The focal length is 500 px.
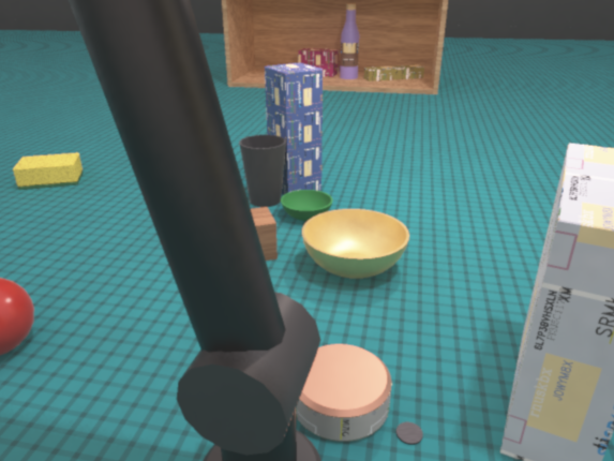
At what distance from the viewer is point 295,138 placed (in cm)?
80.3

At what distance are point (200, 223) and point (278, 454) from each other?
0.531ft

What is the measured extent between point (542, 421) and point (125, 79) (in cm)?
35.8

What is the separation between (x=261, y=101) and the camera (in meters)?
1.47

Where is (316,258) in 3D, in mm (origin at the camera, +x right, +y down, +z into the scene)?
(12, 34, 602)

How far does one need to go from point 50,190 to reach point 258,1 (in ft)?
3.91

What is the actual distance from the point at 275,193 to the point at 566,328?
53.8cm

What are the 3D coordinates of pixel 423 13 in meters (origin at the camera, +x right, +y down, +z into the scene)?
(0.393, -0.730, 1.681)

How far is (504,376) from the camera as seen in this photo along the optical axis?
18.64 inches

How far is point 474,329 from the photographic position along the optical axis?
535 millimetres

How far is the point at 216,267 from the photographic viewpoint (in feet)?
0.82

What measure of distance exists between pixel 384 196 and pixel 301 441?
541 millimetres

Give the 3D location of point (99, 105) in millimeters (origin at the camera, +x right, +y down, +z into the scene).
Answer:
(-597, -358, 1433)

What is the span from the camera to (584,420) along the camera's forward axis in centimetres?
35.3

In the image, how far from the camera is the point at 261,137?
81.9 centimetres

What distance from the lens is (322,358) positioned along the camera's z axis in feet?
1.46

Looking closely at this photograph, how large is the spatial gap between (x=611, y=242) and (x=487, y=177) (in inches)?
25.78

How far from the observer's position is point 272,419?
0.882 feet
